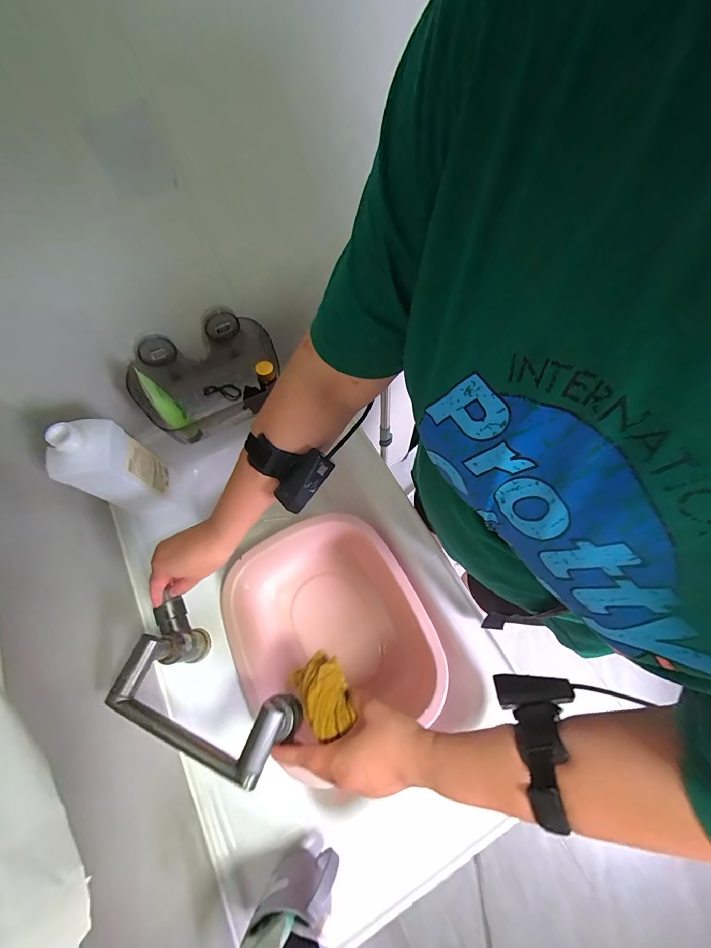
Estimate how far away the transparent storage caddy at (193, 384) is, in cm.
57.7
